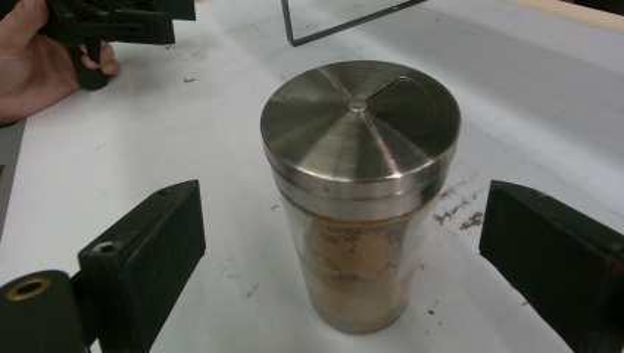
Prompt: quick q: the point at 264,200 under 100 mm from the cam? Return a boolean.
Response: false

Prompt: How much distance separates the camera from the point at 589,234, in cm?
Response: 6.7

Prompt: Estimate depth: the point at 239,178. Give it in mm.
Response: 209

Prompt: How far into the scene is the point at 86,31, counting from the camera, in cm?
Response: 23.9

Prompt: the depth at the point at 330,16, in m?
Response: 0.385

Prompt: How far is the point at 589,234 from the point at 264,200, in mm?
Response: 154

